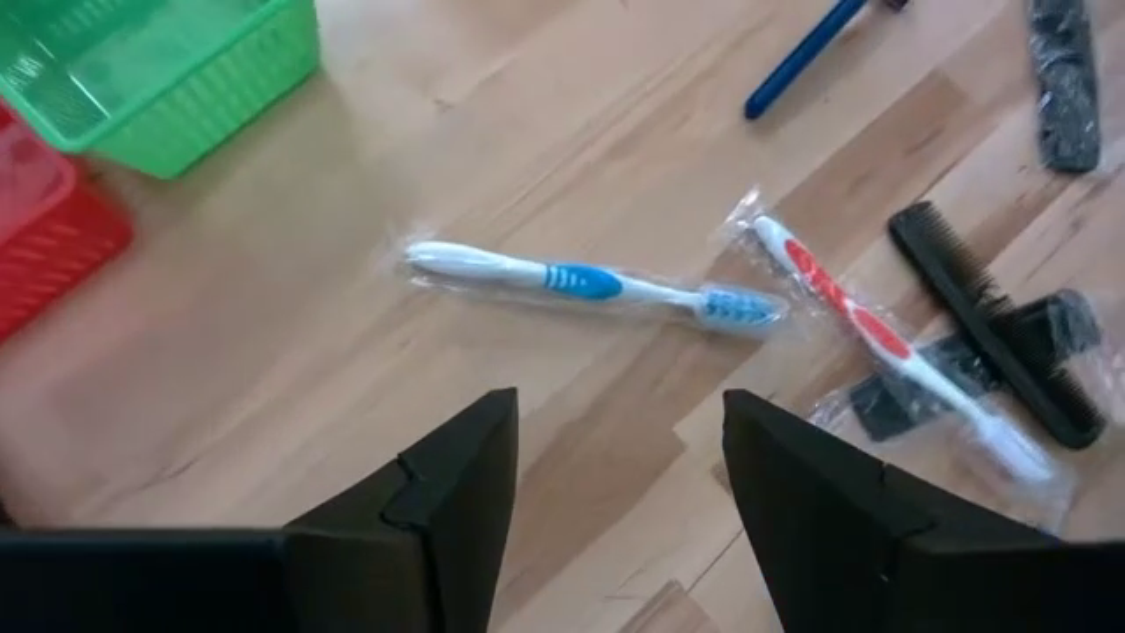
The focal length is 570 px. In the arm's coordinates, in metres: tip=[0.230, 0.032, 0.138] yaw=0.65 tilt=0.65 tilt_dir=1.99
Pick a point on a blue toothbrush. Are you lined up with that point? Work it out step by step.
Blue toothbrush: pixel (589, 283)
Spot straight below the gripper: (537, 457)
Error right in the picture: about 0.020 m
Error up in the picture: about 0.070 m
Picture right, in the arm's axes = (cos(yaw), sin(yaw)) = (cos(0.65), sin(0.65)) = (0.796, 0.605)
Picture up, in the arm's axes = (-sin(yaw), cos(yaw)) = (-0.605, 0.796)
Move = error right * picture right + error up * picture up = 0.020 * (0.796, 0.605) + 0.070 * (-0.605, 0.796) = (-0.026, 0.068) m
New position = tip + move = (0.230, 0.032) + (-0.026, 0.068) = (0.204, 0.100) m
Distance to move = sqrt((-0.026)^2 + 0.068^2) = 0.073 m
Lined up (within 0.02 m)? 0.073 >= 0.02, so no
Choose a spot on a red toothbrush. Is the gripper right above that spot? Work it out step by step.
Red toothbrush: pixel (851, 317)
Spot straight below the gripper: (537, 457)
Error right in the picture: about 0.137 m
Error up in the picture: about 0.059 m
Picture right, in the arm's axes = (cos(yaw), sin(yaw)) = (cos(0.65), sin(0.65)) = (0.796, 0.605)
Picture up, in the arm's axes = (-sin(yaw), cos(yaw)) = (-0.605, 0.796)
Move = error right * picture right + error up * picture up = 0.137 * (0.796, 0.605) + 0.059 * (-0.605, 0.796) = (0.073, 0.130) m
New position = tip + move = (0.230, 0.032) + (0.073, 0.130) = (0.303, 0.162) m
Distance to move = sqrt(0.073^2 + 0.130^2) = 0.149 m
Lined up (within 0.02 m)? 0.149 >= 0.02, so no
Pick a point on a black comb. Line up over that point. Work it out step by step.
Black comb: pixel (985, 317)
Spot straight below the gripper: (537, 457)
Error right in the picture: about 0.202 m
Error up in the picture: about 0.061 m
Picture right, in the arm's axes = (cos(yaw), sin(yaw)) = (cos(0.65), sin(0.65)) = (0.796, 0.605)
Picture up, in the arm's axes = (-sin(yaw), cos(yaw)) = (-0.605, 0.796)
Move = error right * picture right + error up * picture up = 0.202 * (0.796, 0.605) + 0.061 * (-0.605, 0.796) = (0.124, 0.171) m
New position = tip + move = (0.230, 0.032) + (0.124, 0.171) = (0.354, 0.203) m
Distance to move = sqrt(0.124^2 + 0.171^2) = 0.211 m
Already lined up (within 0.02 m)? 0.211 >= 0.02, so no
